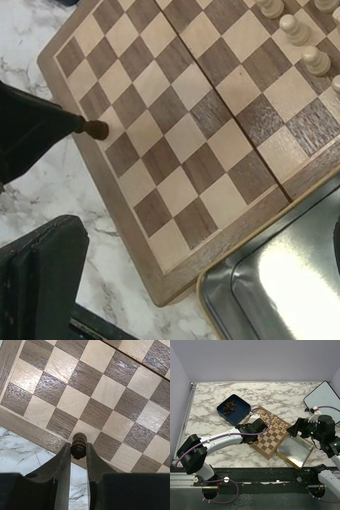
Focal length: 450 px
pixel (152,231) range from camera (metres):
0.375
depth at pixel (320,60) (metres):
0.289
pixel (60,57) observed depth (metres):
0.462
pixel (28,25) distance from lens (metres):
0.538
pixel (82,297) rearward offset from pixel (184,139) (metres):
0.085
